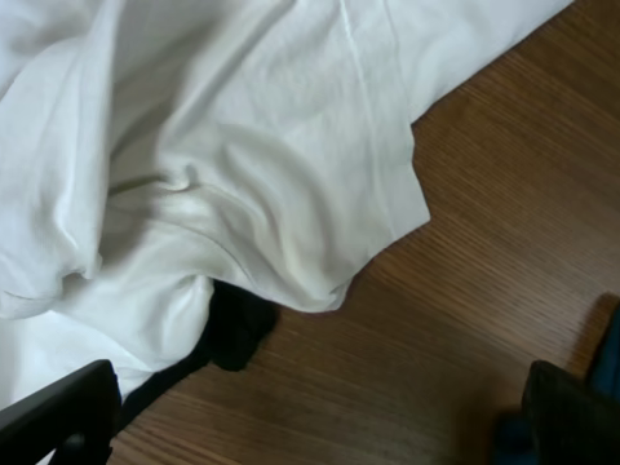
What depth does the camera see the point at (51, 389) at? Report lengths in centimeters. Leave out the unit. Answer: 7.8
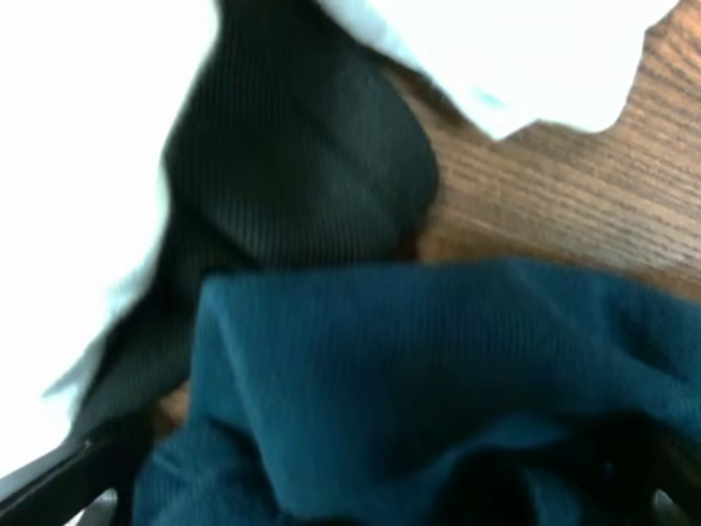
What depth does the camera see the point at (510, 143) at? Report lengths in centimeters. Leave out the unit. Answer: 9.4
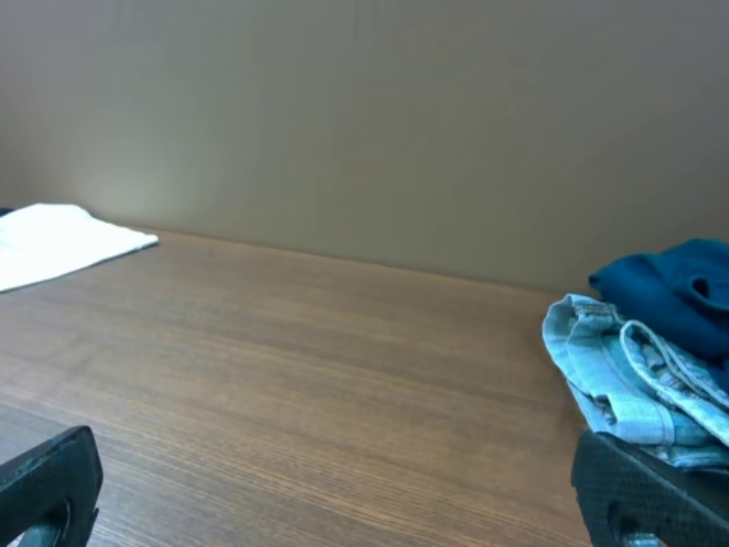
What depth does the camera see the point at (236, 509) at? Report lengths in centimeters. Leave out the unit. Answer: 30.7
